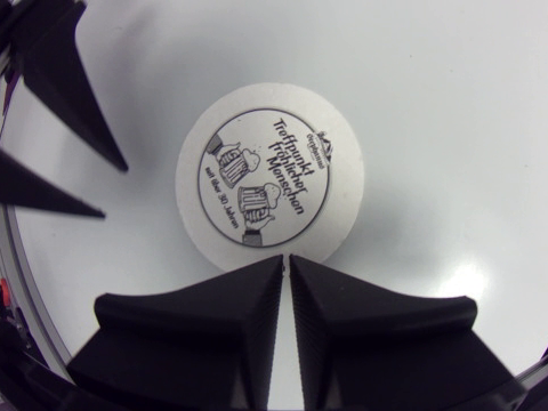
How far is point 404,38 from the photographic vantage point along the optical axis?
0.356 ft

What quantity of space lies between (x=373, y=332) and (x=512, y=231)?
0.379ft

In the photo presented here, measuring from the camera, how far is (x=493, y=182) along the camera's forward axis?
0.10m

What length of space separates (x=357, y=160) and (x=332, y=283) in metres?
0.06

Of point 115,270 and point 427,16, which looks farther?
point 115,270

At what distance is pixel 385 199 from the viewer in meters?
0.11

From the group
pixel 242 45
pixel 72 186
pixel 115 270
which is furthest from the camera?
pixel 72 186

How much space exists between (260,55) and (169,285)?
0.488 feet

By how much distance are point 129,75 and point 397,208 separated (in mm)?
209

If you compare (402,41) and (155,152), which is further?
(155,152)

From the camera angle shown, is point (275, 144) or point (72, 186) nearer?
point (275, 144)

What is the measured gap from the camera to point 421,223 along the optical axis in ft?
0.35

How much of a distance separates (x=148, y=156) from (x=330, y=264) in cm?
12.8

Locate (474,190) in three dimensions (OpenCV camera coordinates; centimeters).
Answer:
(9.8, -0.6, 10.0)

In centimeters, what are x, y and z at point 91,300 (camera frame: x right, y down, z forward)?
(-16.0, 8.5, 17.6)

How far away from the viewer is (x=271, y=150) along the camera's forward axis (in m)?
0.13

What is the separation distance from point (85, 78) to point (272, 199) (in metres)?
0.10

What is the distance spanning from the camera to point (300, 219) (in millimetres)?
125

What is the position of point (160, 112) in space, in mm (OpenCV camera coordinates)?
(-76, -60, 152)

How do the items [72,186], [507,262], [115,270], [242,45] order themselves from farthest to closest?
[72,186]
[115,270]
[242,45]
[507,262]

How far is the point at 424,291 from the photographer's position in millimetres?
107

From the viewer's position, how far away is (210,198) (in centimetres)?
13.9

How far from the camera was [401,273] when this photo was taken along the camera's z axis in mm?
110
